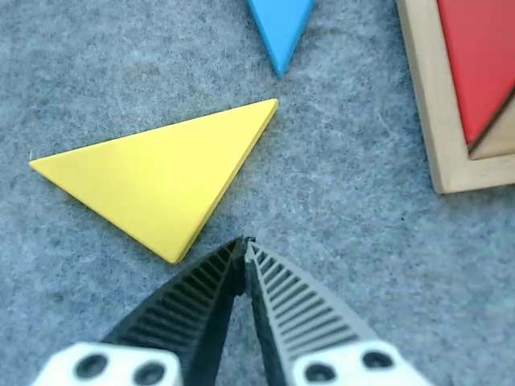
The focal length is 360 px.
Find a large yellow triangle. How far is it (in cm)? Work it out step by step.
Location: (158, 181)
Edges: (152, 129), (185, 254)
Size in the image = sqrt((185 - 152)^2 + (254 - 129)^2) = 129 px
True size ≈ 4.5 cm
Depth = focal length * true size / size in the image = 360 * 4.5 / 129 = 12.6 cm
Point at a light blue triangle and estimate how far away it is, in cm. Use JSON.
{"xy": [282, 19], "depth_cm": 12.4}
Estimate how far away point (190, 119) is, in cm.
13.4
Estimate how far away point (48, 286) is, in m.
0.135
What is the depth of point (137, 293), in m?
0.132
